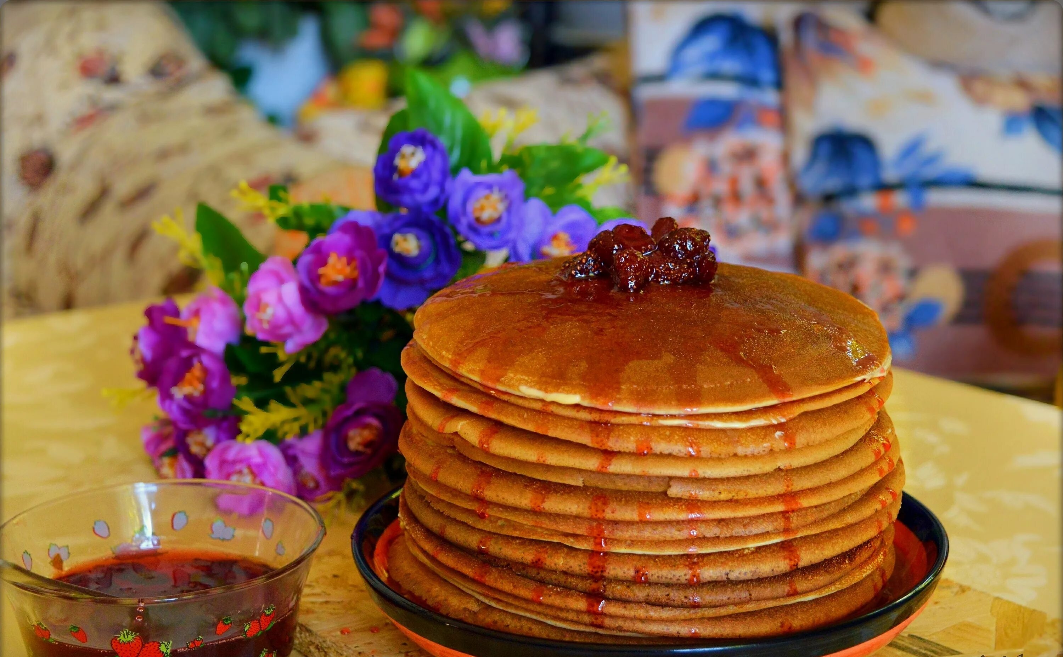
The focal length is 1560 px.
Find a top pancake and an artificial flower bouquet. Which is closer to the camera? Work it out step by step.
Top pancake: at (653, 338), depth: about 46.2 cm
Artificial flower bouquet: at (349, 300), depth: about 59.0 cm
Depths: 46.2 < 59.0
Answer: top pancake
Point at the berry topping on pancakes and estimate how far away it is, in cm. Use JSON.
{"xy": [646, 256], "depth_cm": 51.1}
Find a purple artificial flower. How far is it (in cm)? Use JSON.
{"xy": [410, 254], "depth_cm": 60.5}
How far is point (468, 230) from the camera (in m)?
0.607
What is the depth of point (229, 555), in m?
0.514
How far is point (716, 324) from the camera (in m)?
0.471
